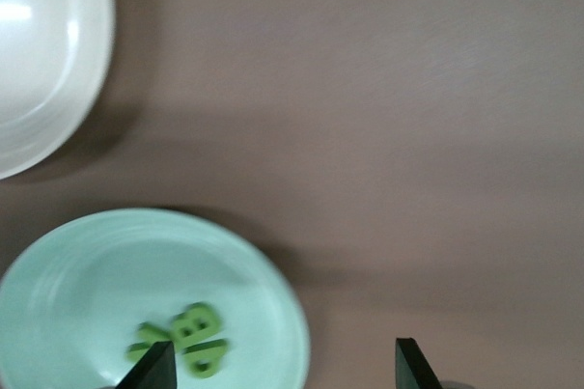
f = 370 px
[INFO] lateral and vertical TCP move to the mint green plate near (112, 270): left 4.7 inches, then up 0.4 inches
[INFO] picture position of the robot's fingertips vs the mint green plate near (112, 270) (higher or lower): lower
